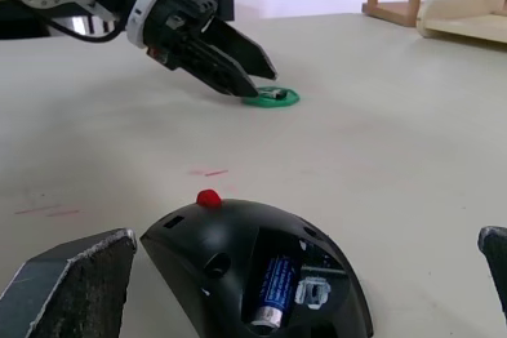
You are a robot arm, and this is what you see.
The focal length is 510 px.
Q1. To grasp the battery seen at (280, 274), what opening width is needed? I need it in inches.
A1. approx. 0.4 inches

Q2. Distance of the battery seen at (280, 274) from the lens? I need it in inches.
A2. approx. 7.0 inches

